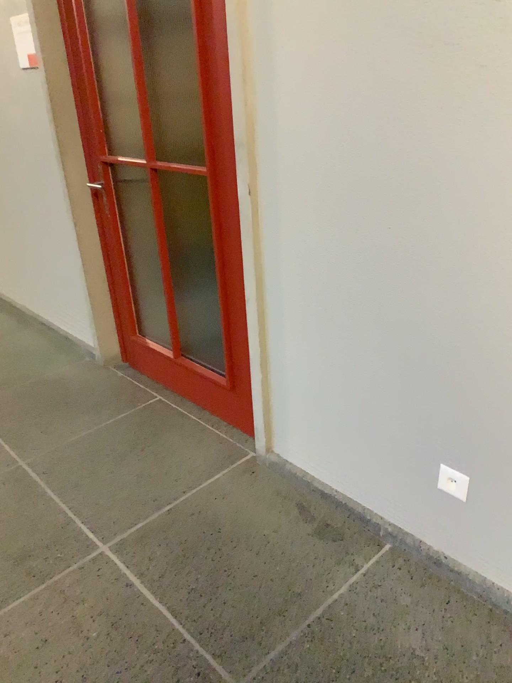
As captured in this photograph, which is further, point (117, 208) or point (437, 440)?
point (117, 208)

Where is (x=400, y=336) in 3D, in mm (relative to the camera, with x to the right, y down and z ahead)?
(402, 6, 1571)

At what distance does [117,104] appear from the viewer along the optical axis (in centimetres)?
246

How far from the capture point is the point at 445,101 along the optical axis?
1259 mm

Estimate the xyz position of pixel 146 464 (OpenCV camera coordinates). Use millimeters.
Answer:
(-440, 529, 2307)

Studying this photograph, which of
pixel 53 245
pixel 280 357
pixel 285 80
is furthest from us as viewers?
pixel 53 245

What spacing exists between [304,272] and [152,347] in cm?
129

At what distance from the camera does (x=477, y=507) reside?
157 cm

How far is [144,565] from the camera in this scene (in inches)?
72.0

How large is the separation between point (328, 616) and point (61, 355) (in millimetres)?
2249

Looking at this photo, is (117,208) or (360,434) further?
(117,208)

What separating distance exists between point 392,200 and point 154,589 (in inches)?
52.6

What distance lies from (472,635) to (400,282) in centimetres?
97

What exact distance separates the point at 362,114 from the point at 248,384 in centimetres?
116

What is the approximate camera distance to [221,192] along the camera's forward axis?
2.01 meters

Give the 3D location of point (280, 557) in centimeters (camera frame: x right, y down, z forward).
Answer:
(8, 72, 183)

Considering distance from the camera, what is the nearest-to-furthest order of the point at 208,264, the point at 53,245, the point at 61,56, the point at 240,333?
the point at 240,333, the point at 61,56, the point at 53,245, the point at 208,264

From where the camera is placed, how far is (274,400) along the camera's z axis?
6.86 feet

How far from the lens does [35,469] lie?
2309 mm

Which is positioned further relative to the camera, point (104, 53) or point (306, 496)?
point (104, 53)

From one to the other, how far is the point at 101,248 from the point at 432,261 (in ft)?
6.15

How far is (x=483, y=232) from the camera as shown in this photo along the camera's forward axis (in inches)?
50.9

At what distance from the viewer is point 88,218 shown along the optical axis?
2.78 meters
